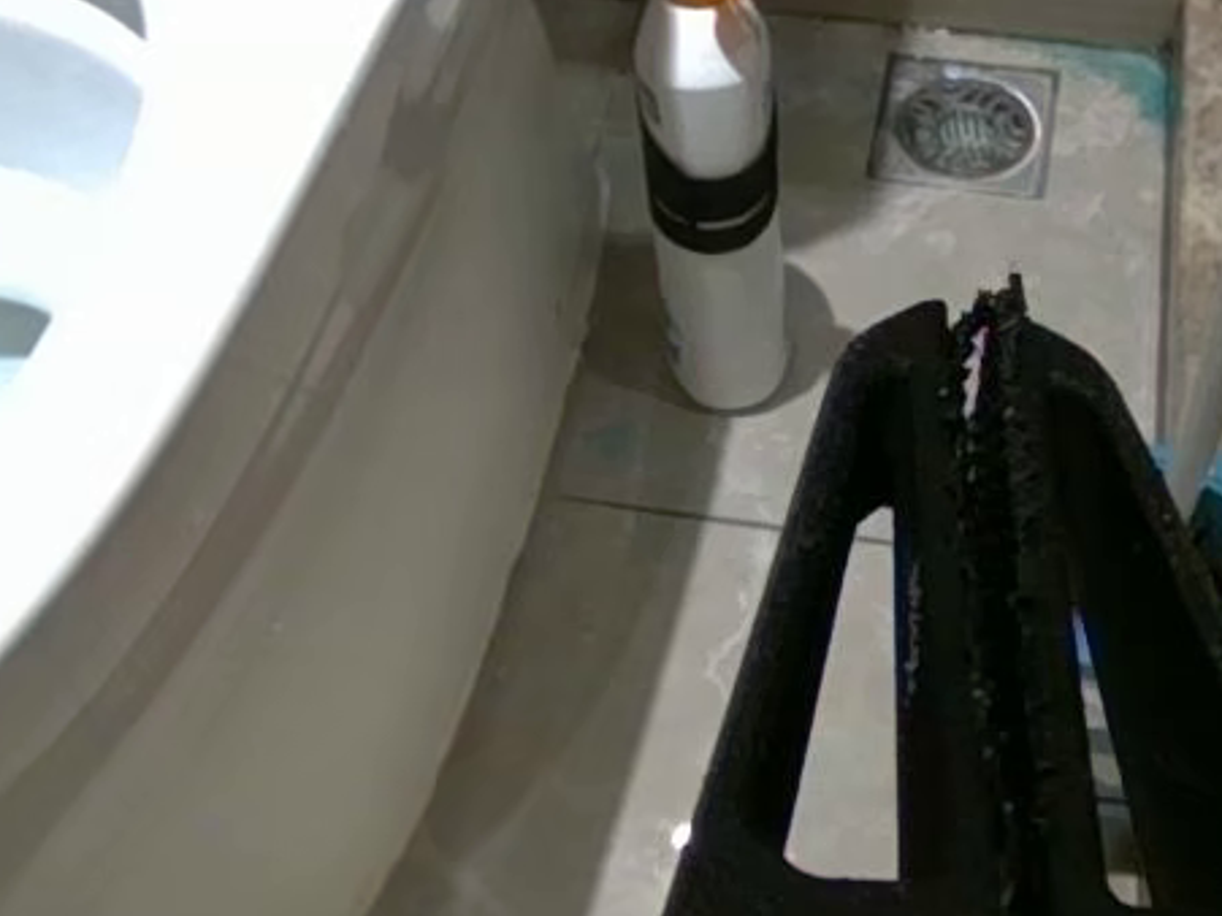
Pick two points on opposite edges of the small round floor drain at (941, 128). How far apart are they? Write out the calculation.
Real span: about 8.2 cm
Edge pixels: (890, 128), (1036, 128)
Span in pixels = 1036 - 890 = 146 px
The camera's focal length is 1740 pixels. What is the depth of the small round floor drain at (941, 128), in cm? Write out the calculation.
Distance = focal length * real span / span in pixels = 1740 * 8.2 / 146 = 97.7 cm
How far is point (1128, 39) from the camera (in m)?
0.991
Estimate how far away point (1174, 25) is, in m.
0.973
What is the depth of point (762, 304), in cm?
81.3
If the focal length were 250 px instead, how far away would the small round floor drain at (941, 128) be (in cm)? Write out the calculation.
Distance = focal length * real span / span in pixels = 250 * 8.2 / 146 = 14.0 cm
